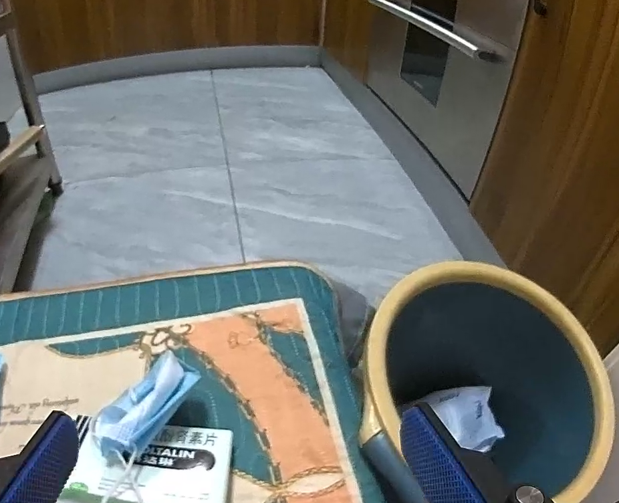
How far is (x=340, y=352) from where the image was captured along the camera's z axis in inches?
13.98

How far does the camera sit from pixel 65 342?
318 millimetres

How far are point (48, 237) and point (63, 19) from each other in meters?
1.02

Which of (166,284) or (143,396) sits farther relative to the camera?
(166,284)

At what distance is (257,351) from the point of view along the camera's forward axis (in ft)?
1.10

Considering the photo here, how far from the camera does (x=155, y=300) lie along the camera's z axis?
364 millimetres

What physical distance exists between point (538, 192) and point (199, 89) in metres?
1.15

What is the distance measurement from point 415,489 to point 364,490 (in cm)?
3.9

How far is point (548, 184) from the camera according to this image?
1.805ft

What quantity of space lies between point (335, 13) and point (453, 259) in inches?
40.38

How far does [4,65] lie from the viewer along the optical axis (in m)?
1.11

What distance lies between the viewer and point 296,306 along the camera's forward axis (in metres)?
0.37

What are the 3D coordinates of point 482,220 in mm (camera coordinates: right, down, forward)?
(330, -65, 732)

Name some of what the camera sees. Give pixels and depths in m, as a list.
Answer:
- bin [492,372]: 0.463 m
- medicine box [174,476]: 0.224 m

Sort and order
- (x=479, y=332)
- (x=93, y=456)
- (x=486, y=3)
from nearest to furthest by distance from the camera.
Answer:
(x=93, y=456), (x=479, y=332), (x=486, y=3)

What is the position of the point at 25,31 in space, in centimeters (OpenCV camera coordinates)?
(-102.2, -89.3, 113.0)

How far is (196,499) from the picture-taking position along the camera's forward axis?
0.21 metres

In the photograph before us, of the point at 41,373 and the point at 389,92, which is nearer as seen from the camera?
the point at 41,373
